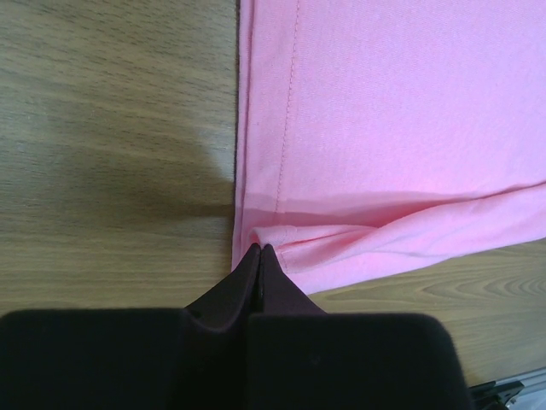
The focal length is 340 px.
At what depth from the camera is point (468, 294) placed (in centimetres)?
31.4

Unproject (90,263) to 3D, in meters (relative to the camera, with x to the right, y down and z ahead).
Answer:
(-0.083, 0.024, 0.149)

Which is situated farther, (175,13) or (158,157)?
(158,157)

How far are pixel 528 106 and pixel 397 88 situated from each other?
0.11m

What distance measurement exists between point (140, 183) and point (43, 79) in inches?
1.91

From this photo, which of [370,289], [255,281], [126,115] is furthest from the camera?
[370,289]

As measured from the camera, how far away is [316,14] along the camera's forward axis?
0.431ft

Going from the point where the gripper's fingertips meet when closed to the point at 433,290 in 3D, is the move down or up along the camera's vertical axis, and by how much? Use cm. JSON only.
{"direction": "down", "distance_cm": 5.1}

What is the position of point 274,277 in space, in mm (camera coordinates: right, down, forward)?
(0, 21, 102)

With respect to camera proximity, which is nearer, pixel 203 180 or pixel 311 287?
pixel 203 180

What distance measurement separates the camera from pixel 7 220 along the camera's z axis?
127 millimetres

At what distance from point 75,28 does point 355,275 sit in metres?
0.19

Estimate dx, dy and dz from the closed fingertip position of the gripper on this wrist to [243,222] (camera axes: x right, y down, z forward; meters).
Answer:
(-0.010, -0.012, 0.019)

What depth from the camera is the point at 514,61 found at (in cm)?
18.4

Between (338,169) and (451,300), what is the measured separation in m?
0.21

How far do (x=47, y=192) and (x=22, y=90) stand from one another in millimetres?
38

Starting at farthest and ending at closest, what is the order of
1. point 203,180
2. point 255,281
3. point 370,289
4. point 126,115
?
point 370,289 → point 203,180 → point 126,115 → point 255,281

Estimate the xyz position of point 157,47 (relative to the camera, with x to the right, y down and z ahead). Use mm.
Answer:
(-42, -57, 117)

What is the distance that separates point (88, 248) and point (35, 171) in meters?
0.04

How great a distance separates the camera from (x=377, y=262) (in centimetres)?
21.8

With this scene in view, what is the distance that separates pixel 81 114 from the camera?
119 mm

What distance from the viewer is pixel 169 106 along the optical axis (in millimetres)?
129

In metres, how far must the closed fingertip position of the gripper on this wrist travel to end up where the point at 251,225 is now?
0.03

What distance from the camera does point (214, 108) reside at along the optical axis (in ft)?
0.45

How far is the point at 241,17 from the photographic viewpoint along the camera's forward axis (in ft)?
0.40

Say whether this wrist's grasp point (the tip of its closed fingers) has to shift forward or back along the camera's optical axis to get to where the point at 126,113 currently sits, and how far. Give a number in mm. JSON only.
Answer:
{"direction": "back", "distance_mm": 25}

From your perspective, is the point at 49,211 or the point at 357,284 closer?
the point at 49,211
